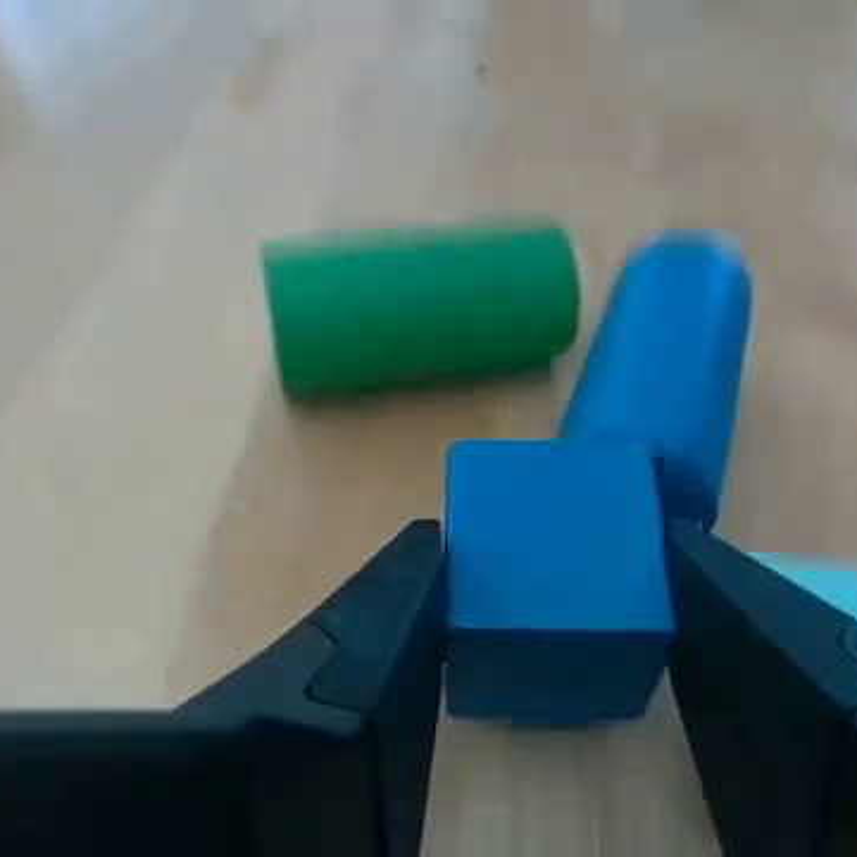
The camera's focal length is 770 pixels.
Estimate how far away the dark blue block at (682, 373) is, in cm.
14.2
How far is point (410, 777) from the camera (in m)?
0.079
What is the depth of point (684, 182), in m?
0.232
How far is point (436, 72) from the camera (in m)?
0.262
